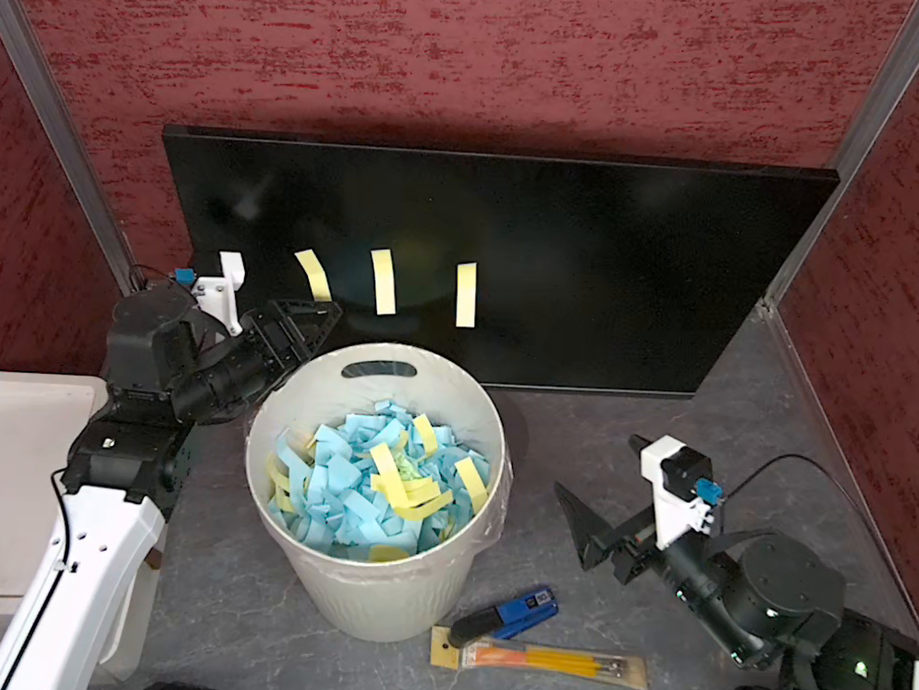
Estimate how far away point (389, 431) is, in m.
0.765
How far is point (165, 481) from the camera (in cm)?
51.2
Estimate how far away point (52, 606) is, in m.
0.433
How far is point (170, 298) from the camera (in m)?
0.542
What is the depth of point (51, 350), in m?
1.010
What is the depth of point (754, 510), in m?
0.956
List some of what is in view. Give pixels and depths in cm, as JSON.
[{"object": "pile of paper strips", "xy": [384, 482], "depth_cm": 71.7}, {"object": "blue and black stapler", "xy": [511, 618], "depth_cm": 86.6}, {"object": "white waste basket", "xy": [422, 597], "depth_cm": 71.2}]
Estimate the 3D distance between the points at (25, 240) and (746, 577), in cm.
96.5
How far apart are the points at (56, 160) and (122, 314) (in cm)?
65.6
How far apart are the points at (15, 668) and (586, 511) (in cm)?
43.9
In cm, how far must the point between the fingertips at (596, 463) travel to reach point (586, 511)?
7.1
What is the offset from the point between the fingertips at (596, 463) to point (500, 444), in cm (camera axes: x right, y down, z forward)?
-9.1, -1.6, 2.3
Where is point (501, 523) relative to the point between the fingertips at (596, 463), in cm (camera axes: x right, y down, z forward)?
-9.1, 6.3, 1.9
